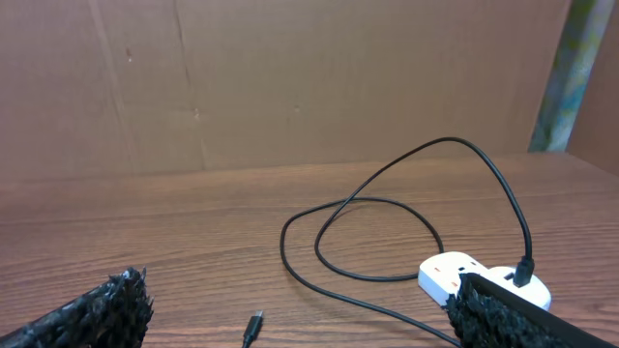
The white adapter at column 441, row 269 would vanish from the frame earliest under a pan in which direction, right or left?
left
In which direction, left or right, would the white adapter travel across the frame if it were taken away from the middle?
right
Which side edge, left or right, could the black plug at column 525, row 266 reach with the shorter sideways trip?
right
